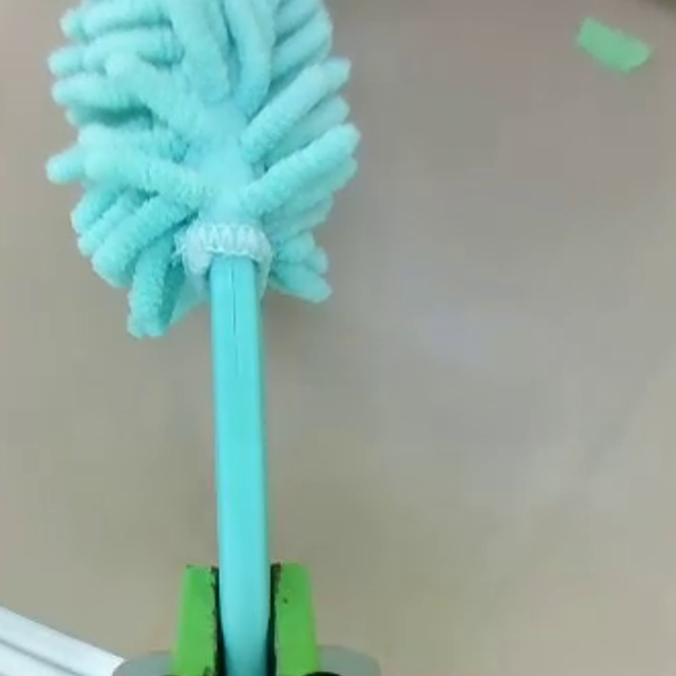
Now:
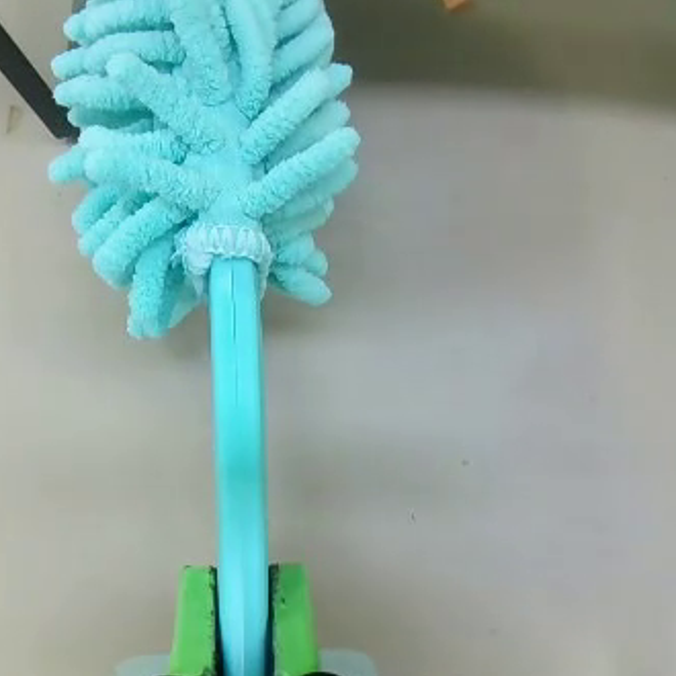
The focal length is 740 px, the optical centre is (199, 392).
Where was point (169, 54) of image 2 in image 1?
moved
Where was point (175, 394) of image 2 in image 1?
hidden
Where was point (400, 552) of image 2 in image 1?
hidden
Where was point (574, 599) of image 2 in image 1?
[333, 250]
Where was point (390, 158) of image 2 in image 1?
out of view
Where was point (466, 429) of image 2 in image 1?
hidden
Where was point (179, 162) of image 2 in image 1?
moved
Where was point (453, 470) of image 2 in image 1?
hidden
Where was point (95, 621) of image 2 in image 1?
out of view
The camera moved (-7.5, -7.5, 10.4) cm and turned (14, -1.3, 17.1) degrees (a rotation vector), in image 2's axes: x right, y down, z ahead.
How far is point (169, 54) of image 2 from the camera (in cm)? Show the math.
Match in image 1: it moved, so can't triangulate
Depth by eye ≈ 13.6 cm
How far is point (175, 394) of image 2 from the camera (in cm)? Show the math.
Match in image 1: hidden, so can't triangulate
Depth by eye ≈ 26.7 cm
